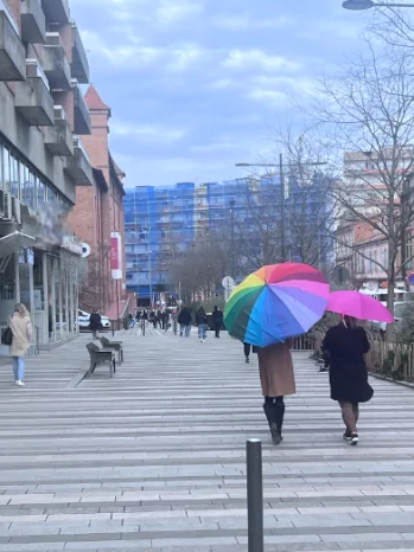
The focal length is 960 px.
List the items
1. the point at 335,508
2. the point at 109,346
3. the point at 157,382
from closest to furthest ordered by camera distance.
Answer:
1. the point at 335,508
2. the point at 157,382
3. the point at 109,346

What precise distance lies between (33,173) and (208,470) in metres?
24.2

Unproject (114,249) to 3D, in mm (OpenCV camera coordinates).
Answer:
(-7579, -2184, 79151)

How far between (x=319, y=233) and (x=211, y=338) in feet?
34.6

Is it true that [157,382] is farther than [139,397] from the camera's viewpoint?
Yes

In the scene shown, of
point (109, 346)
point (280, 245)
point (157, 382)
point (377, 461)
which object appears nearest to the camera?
point (377, 461)

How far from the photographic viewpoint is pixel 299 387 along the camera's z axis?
18173 mm

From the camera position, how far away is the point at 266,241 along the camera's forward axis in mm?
40053

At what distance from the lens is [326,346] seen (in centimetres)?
1117

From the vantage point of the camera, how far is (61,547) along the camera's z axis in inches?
265

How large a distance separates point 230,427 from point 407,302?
8.44 metres

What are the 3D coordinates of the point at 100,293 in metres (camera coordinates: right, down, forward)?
(-7.15, 1.16, 64.66)

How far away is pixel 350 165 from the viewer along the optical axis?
2875 cm

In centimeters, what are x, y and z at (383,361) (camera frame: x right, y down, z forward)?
(386, 188, 2088)

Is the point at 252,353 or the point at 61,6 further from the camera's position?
the point at 61,6

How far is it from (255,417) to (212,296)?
56338mm

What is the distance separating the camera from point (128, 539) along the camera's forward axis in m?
6.94

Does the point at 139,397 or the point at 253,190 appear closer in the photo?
the point at 139,397

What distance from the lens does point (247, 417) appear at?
13706mm

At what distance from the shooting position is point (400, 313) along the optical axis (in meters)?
21.4

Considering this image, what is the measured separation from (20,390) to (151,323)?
195 ft

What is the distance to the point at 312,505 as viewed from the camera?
7.93 m

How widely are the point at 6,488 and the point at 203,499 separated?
192cm
